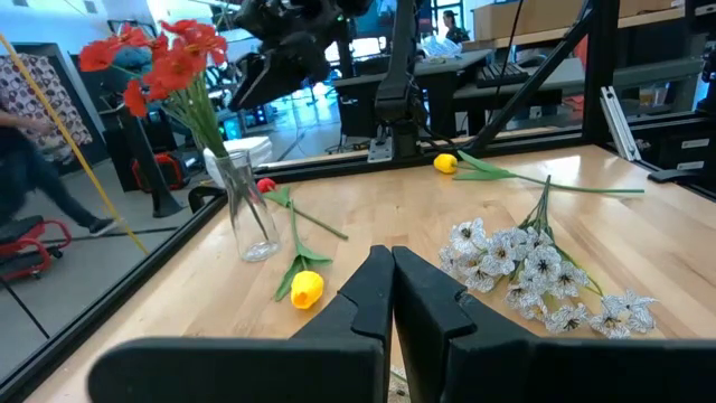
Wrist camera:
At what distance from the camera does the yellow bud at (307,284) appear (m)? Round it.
0.36
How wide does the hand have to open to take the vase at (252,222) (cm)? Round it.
5
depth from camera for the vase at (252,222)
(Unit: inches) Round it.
19
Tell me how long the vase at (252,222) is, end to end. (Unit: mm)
147
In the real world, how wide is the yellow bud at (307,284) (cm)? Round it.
3
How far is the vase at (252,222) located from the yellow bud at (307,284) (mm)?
167
